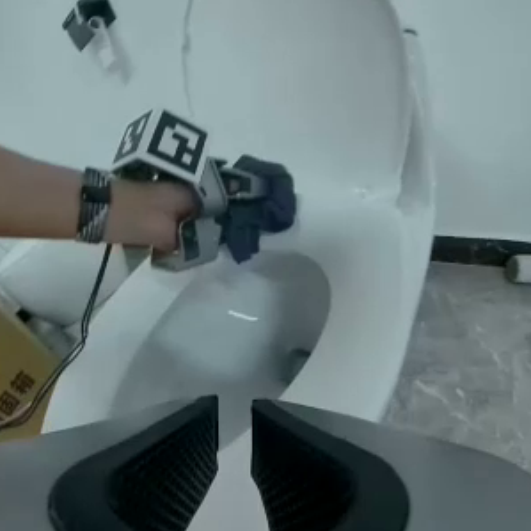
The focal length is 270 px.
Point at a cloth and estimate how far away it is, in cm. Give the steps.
Position in the image: (274, 212)
Opposite edges: (245, 260), (273, 163)
Size in the image = sqrt((273 - 245)^2 + (260 - 163)^2) = 101 px
Physical size: about 13.5 cm
Distance = focal length * physical size / size in the image = 270 * 13.5 / 101 = 36.1 cm
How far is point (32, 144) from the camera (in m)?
1.32
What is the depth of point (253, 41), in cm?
32.0
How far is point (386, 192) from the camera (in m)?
0.30
